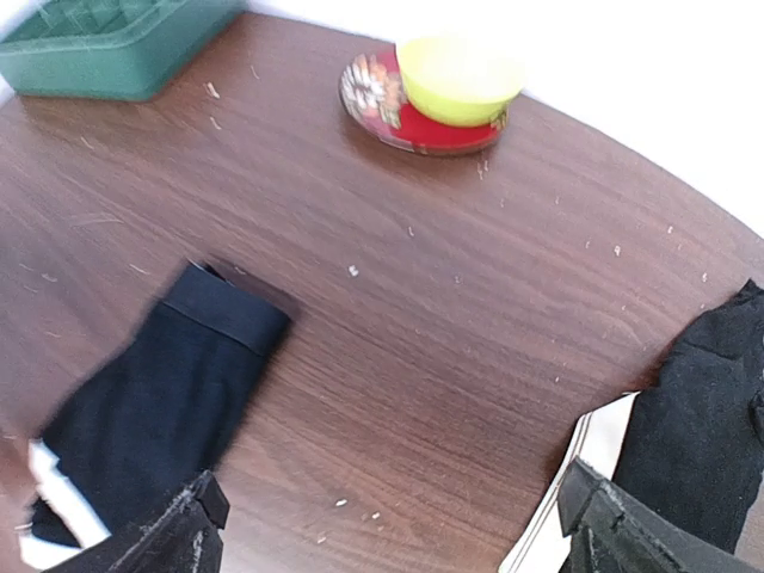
The red flowered plate near (373, 94) won't move. To reach it, does the black fabric near (152, 423) go up or down in the image? Format: JSON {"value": "up"}
Given that the black fabric near (152, 423) won't move, must the red flowered plate near (373, 94) go left or right to reach it? Format: JSON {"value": "left"}
Is the black fabric near (152, 423) farther from or closer to the camera than the red flowered plate near (373, 94)? State which. Format: JSON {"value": "closer"}
